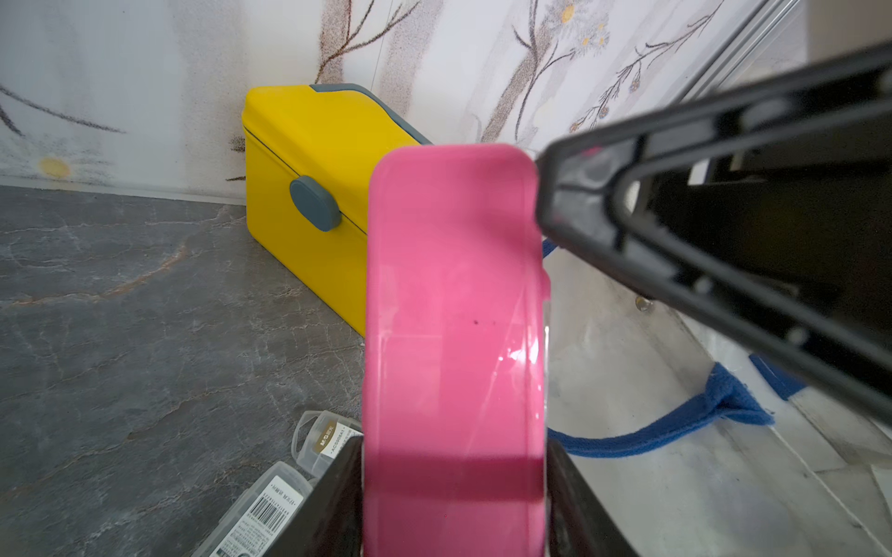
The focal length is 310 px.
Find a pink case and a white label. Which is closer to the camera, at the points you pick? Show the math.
Pink case: at (453, 389), depth ~ 7.0 cm
White label: at (252, 534), depth ~ 18.1 cm
Compare the depths: 7.0 < 18.1
Closer to the camera: pink case
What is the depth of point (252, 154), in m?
0.27
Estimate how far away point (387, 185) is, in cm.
7.6
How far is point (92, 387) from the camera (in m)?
0.22
